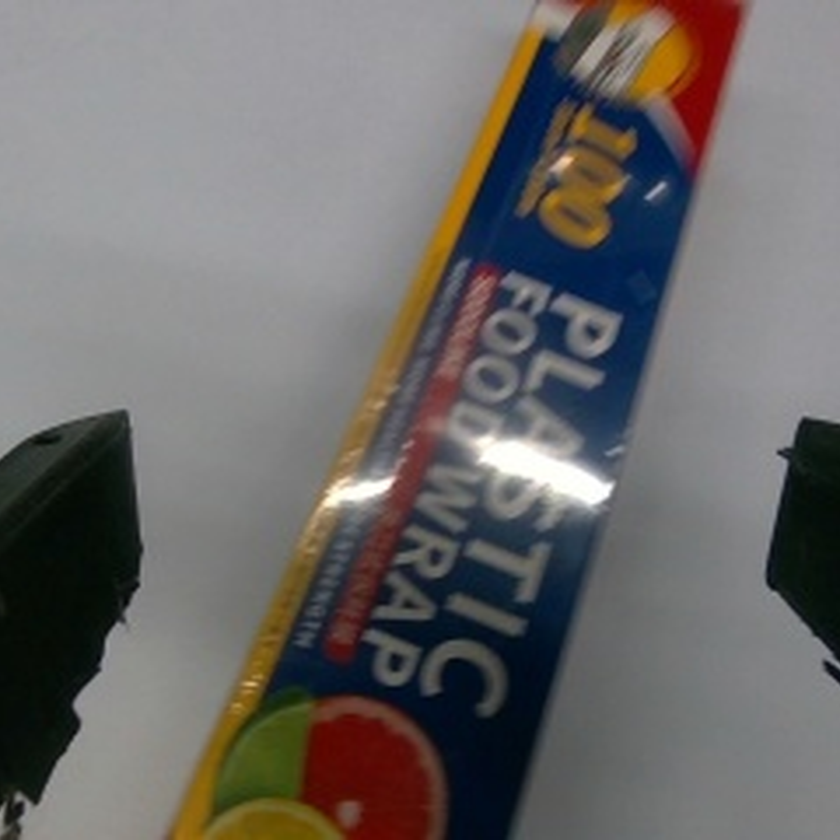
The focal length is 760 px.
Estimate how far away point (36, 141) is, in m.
0.237
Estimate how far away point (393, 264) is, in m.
0.229
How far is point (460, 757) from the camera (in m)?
0.129
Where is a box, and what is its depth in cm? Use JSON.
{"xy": [495, 470], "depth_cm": 15.0}
